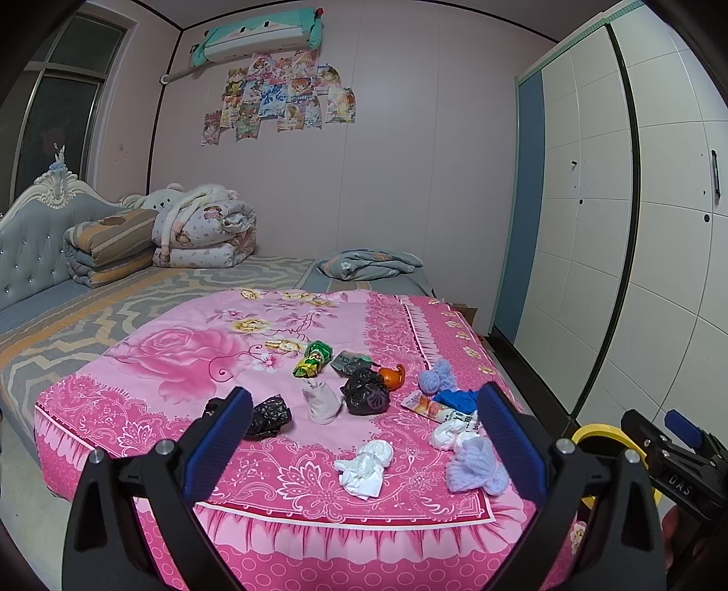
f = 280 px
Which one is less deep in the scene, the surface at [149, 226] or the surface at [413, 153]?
surface at [149, 226]

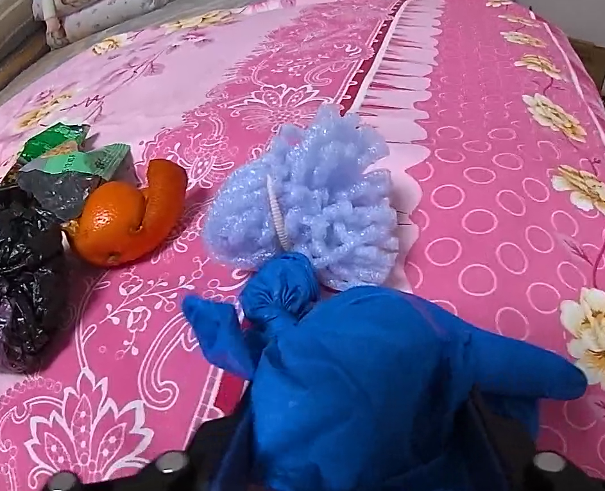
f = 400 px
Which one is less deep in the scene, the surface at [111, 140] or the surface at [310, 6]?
surface at [111, 140]

